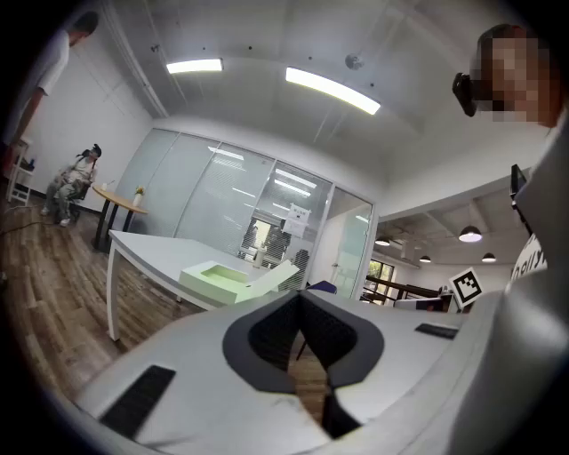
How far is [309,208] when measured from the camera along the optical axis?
2186mm

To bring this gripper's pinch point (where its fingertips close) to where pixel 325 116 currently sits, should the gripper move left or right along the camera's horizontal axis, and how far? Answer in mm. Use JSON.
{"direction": "right", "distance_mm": 531}

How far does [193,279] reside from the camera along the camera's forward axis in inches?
17.38

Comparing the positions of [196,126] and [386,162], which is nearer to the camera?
[196,126]

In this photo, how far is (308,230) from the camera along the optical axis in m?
2.127

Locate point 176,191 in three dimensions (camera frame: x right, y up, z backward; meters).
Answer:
(-1.939, 0.579, -1.842)

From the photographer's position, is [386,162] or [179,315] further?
[386,162]

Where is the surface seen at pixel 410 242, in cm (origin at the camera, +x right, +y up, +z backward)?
(435.6, -61.0, -391.8)

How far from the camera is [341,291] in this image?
2.129 m

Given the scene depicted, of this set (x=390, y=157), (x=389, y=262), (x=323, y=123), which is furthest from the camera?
(x=389, y=262)

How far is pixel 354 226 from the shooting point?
7.643ft

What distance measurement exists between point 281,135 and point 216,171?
138.9cm

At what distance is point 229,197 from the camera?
1.991m

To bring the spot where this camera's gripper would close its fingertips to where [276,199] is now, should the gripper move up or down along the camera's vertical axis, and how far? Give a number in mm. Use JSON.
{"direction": "up", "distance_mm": 470}

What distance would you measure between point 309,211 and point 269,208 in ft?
2.134

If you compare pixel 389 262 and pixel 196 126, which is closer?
pixel 196 126

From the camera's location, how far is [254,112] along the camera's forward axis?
2290 millimetres

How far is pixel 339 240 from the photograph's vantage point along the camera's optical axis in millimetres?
2241

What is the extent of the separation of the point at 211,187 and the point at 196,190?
0.890 ft

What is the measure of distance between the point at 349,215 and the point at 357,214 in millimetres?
188

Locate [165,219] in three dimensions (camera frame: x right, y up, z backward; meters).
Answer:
(-2.070, 0.107, -1.754)

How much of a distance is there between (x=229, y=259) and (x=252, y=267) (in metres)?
0.233

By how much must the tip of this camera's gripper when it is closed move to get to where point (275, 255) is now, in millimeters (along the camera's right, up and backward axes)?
(-241, -402, -1881)

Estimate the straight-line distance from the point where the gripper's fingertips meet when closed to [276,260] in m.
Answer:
1.947

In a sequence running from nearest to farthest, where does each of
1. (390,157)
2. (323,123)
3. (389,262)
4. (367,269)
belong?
1. (323,123)
2. (367,269)
3. (390,157)
4. (389,262)

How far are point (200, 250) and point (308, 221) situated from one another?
61.51 inches

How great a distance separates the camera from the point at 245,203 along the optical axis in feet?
6.635
